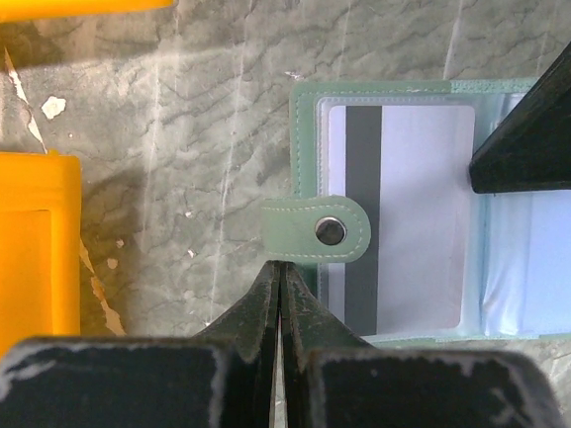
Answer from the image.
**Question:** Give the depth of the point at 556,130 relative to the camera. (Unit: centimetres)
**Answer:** Approx. 11.3 centimetres

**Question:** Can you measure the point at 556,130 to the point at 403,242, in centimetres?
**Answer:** Approx. 5.9 centimetres

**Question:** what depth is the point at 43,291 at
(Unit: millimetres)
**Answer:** Approx. 114 millimetres

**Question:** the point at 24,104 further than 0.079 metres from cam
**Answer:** Yes

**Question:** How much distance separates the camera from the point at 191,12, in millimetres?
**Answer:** Approx. 133 millimetres

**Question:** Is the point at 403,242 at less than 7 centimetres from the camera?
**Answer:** No

